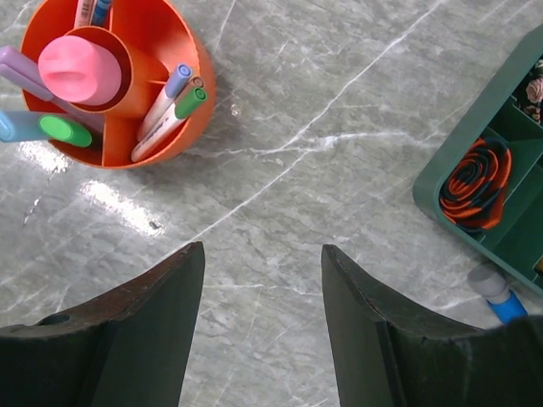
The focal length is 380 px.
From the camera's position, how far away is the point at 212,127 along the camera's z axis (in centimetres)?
39.6

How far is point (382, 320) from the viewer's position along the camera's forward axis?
0.240ft

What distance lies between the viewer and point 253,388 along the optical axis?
1.387 ft

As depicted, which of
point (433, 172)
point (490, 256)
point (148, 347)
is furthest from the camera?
point (433, 172)

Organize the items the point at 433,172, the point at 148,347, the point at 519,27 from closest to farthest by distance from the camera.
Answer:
the point at 148,347, the point at 433,172, the point at 519,27

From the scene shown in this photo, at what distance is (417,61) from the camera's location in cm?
38.4

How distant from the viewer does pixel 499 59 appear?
38.2cm

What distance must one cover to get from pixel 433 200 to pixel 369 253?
0.354 ft

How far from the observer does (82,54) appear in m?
0.241

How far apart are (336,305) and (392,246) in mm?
312

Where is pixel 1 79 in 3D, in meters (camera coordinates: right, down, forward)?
(-0.285, -0.132, 0.396)

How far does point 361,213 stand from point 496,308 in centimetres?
17.1

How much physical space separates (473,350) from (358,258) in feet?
1.230

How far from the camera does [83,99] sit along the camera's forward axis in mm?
248

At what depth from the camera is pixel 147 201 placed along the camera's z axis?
40.5 cm

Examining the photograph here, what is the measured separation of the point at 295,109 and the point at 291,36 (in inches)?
2.89

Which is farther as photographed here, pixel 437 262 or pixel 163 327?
pixel 437 262

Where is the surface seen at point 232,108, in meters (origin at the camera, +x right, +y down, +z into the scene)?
(-0.040, -0.099, 0.393)

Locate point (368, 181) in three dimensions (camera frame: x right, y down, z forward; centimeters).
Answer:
(10.2, -2.3, 39.7)

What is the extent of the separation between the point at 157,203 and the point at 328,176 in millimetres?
184

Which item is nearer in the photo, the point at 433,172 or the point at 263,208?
the point at 433,172

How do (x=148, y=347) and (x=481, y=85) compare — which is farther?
(x=481, y=85)

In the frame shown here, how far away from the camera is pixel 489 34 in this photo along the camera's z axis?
38.0 centimetres
